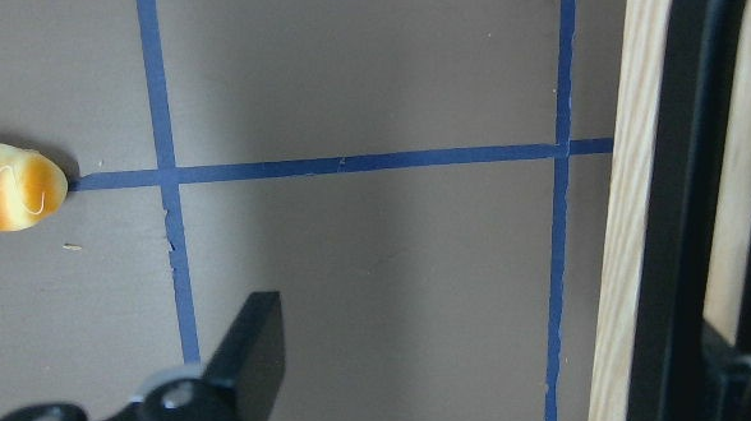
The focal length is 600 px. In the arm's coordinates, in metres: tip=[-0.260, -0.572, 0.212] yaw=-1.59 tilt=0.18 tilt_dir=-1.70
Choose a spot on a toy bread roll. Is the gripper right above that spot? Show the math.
Toy bread roll: at (32, 181)
Going straight down, the gripper lands at: (383, 148)
Gap right in the picture ≈ -0.186 m
Gap up in the picture ≈ -0.003 m
Picture right, in the arm's axes = (cos(yaw), sin(yaw)) = (cos(-1.59), sin(-1.59)) = (-0.019, -1.000)
Picture up, in the arm's axes = (-sin(yaw), cos(yaw)) = (1.000, -0.019)
Move = gap right × picture right + gap up × picture up = -0.186 × (-0.019, -1.000) + (-0.003) × (1.000, -0.019) = (0.001, 0.186) m
Target = tip + move = (-0.260, -0.572) + (0.001, 0.186) = (-0.259, -0.386) m
Length of the move = √(0.001² + 0.186²) = 0.186 m
Lined up (within 0.02 m)? 0.186 ≥ 0.02, so no
